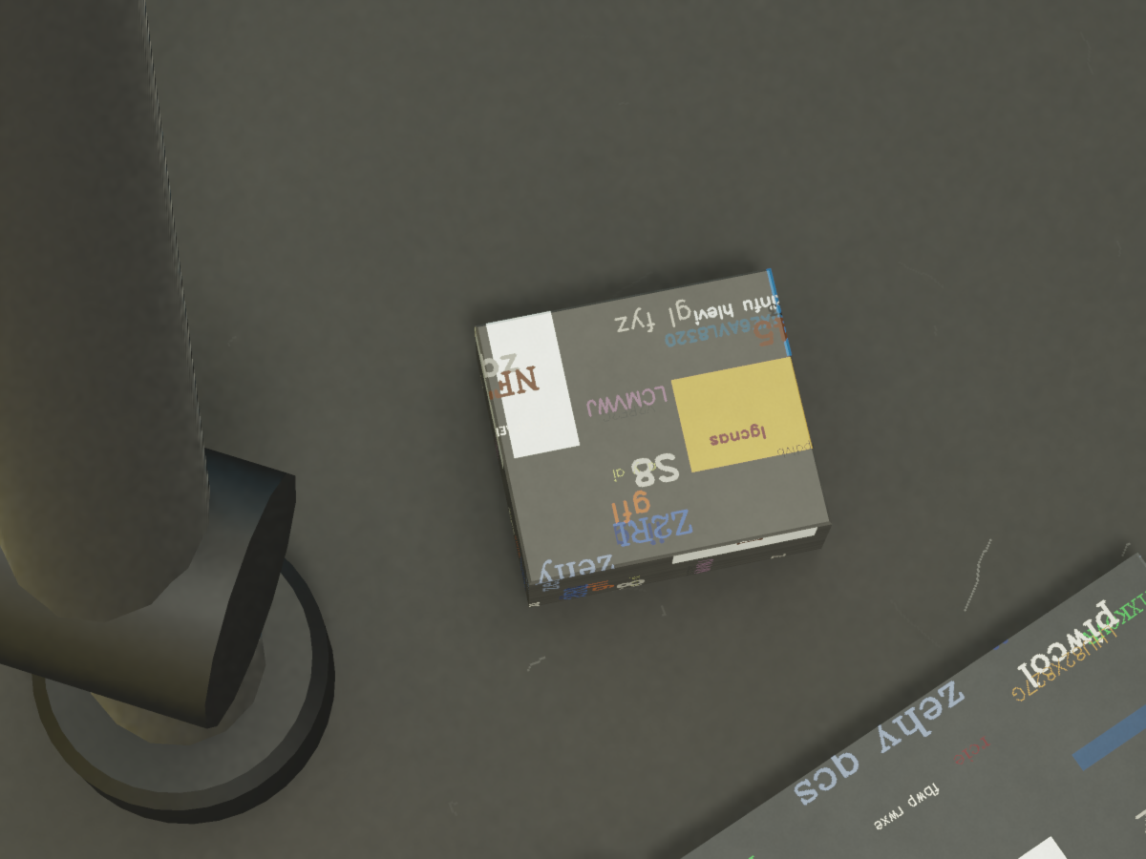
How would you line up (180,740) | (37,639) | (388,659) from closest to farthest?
(37,639) → (180,740) → (388,659)

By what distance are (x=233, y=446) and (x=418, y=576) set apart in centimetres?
6.4

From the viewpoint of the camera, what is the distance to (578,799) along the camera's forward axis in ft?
2.510

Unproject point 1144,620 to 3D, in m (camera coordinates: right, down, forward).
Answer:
(0.154, 0.052, 0.760)

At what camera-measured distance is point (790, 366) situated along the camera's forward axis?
0.767 m

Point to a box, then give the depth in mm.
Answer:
(651, 437), 761 mm

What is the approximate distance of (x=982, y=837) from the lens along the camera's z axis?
0.743m

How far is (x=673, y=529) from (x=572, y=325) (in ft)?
0.207

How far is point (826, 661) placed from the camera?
2.547 ft

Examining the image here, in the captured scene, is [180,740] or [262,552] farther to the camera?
[180,740]

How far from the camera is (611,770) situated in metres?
0.767

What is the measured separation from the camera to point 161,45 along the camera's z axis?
822 mm

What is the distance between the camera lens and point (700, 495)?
757 millimetres

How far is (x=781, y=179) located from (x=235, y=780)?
0.236 metres

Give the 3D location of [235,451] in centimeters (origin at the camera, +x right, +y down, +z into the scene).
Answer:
(-9.5, 0.6, 78.9)

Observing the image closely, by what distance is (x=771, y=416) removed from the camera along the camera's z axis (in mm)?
763

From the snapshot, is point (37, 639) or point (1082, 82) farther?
point (1082, 82)

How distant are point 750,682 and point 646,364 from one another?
9.3 cm
